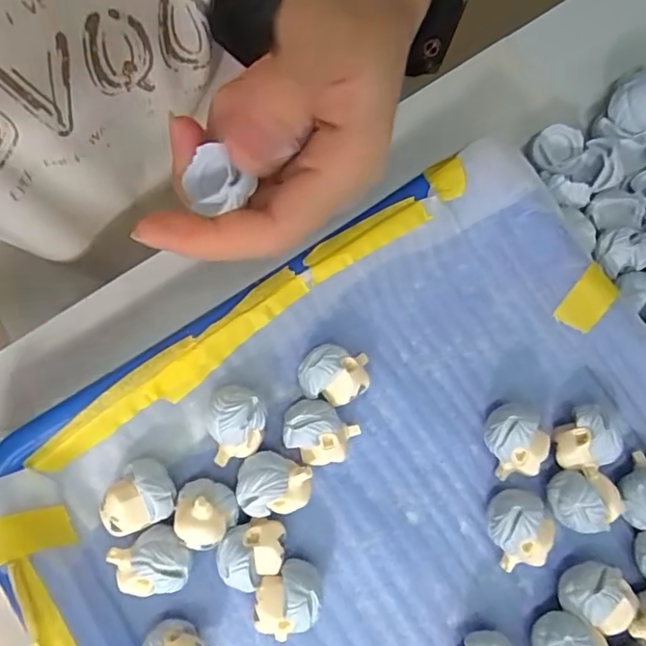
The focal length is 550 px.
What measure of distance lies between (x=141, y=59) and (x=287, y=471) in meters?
0.184

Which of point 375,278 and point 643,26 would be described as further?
point 643,26

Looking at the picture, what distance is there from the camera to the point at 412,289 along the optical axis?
240 millimetres

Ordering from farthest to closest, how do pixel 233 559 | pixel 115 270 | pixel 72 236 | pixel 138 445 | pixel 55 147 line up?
1. pixel 115 270
2. pixel 72 236
3. pixel 55 147
4. pixel 138 445
5. pixel 233 559

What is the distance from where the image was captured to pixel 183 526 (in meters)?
0.200

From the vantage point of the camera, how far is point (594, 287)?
22.1 cm

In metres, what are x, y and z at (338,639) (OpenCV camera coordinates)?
(0.006, 0.124, 0.216)

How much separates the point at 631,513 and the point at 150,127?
278 millimetres

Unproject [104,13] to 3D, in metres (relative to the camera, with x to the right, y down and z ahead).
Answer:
(-0.084, -0.119, 0.212)

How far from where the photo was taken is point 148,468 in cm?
20.9

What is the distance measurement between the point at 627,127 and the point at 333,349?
0.543ft

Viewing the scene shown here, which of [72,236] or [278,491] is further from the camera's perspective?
[72,236]

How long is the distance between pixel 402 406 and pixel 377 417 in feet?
0.038

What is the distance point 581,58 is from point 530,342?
149mm

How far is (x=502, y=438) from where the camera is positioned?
0.215 meters

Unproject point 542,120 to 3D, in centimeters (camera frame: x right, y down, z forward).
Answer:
(10.1, -9.3, 25.4)

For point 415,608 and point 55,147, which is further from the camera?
point 55,147

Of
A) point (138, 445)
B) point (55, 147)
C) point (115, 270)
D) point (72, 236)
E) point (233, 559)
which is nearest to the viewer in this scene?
point (233, 559)

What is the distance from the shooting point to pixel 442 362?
0.785ft

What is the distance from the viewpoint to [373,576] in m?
0.219

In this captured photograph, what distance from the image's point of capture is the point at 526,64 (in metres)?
0.272

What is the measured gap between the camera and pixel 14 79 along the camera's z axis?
20.9 cm

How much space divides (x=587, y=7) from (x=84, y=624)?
0.360 metres
